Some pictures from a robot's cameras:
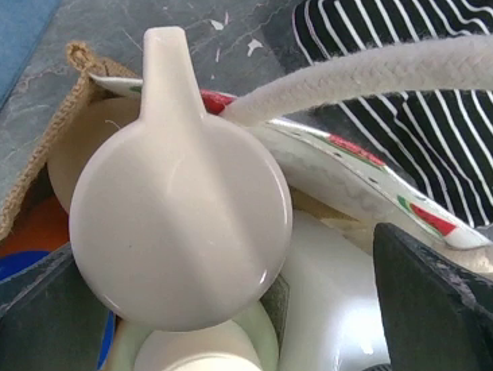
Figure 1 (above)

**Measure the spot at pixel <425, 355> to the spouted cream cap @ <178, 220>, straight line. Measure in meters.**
0.057 m.

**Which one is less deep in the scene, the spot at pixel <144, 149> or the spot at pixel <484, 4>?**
The spot at pixel <144, 149>.

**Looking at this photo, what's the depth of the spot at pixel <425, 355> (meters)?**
0.105 m.

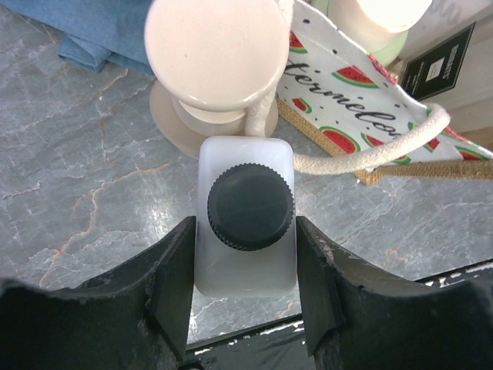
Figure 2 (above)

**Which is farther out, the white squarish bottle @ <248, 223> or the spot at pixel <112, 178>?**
The spot at pixel <112, 178>.

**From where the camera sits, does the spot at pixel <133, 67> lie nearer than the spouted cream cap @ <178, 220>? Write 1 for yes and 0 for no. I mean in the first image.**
0

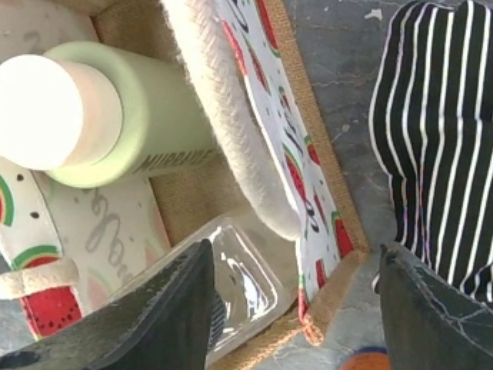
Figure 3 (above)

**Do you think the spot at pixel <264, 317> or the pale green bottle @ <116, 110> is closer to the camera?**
The spot at pixel <264, 317>.

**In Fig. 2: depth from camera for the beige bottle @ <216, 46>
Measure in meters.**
0.097 m.

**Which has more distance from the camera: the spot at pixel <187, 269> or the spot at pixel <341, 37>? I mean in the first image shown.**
The spot at pixel <341, 37>.

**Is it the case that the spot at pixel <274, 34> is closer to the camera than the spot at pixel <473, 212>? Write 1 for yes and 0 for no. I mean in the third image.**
0

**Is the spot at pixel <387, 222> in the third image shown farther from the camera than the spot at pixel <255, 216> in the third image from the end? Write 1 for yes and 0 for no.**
1

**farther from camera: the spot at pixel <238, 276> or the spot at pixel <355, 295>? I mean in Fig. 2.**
The spot at pixel <238, 276>.

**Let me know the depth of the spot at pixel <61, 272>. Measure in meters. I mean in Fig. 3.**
0.269 m.

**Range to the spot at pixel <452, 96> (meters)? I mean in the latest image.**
0.293 m.

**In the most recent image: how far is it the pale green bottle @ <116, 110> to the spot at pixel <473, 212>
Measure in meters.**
0.193 m.

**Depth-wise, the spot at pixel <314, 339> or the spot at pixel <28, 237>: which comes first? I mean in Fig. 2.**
The spot at pixel <314, 339>.

